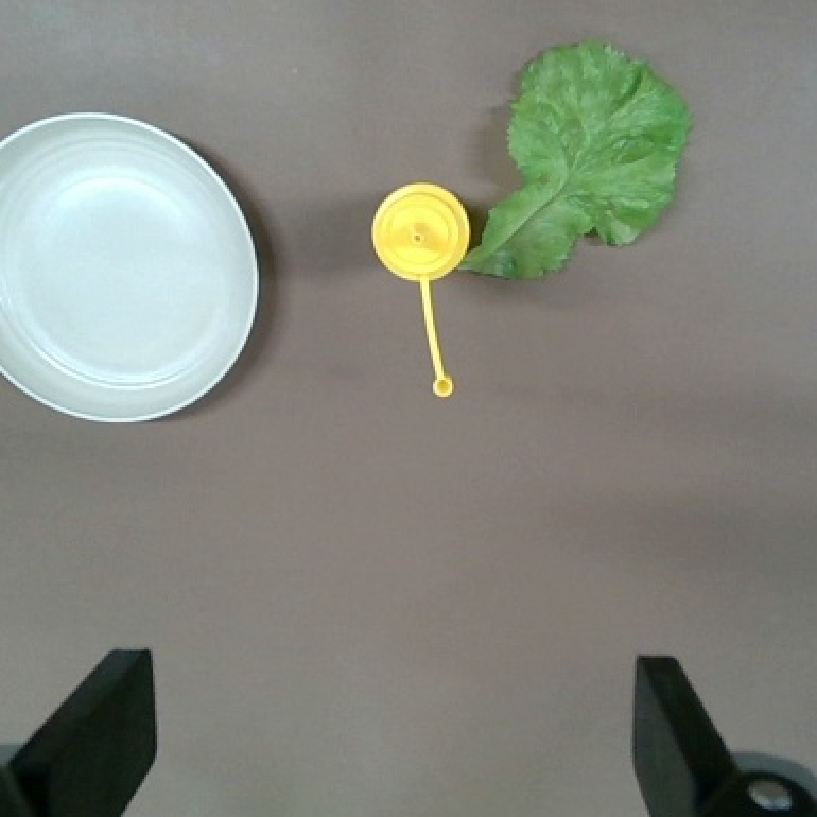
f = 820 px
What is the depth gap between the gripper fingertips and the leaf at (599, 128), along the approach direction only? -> Approx. 14.6 in.
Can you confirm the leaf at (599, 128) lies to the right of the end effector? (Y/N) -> Y.
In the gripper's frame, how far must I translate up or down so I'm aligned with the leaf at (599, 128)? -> Up 6.8 in.
